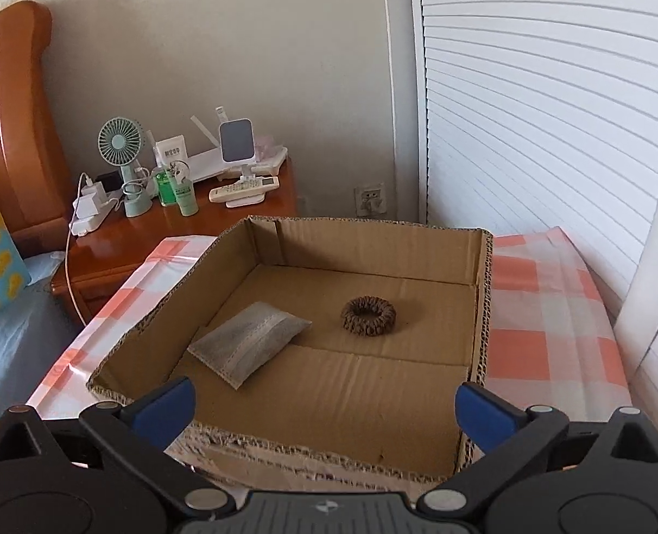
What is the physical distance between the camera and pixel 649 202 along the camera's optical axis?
292mm

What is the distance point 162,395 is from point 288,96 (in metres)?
0.915

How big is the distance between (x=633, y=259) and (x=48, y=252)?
1.049m

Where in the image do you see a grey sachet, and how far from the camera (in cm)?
[249,343], 32.0 cm

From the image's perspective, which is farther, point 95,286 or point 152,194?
point 152,194

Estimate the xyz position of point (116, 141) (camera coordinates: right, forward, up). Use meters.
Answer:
(-0.430, 0.716, 0.261)

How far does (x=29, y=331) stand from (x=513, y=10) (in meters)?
0.922

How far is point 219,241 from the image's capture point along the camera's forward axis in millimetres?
383

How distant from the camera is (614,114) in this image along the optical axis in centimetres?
31.4

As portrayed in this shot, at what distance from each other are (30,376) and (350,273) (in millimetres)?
569

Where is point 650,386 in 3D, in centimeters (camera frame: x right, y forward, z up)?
(29.8, 27.3, -10.5)

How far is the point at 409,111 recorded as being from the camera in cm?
93.8

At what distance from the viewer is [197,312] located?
359 millimetres

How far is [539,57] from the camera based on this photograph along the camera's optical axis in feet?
1.365

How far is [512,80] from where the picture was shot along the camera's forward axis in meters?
0.500

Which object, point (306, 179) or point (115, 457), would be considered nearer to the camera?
point (115, 457)

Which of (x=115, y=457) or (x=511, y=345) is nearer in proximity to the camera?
(x=115, y=457)

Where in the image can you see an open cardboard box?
(478, 307)

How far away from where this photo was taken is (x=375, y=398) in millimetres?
282

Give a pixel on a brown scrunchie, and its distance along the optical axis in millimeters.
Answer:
[368,316], 350 millimeters
